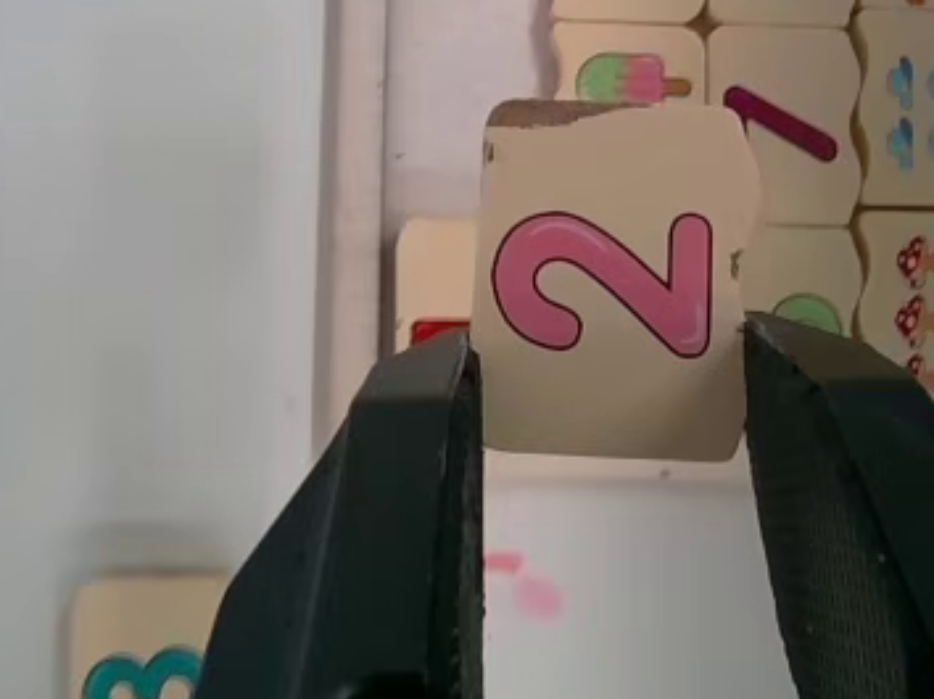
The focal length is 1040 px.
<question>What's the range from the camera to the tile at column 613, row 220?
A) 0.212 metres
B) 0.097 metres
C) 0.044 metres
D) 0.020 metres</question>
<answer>B) 0.097 metres</answer>
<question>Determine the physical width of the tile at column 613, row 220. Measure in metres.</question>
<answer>0.024 metres</answer>
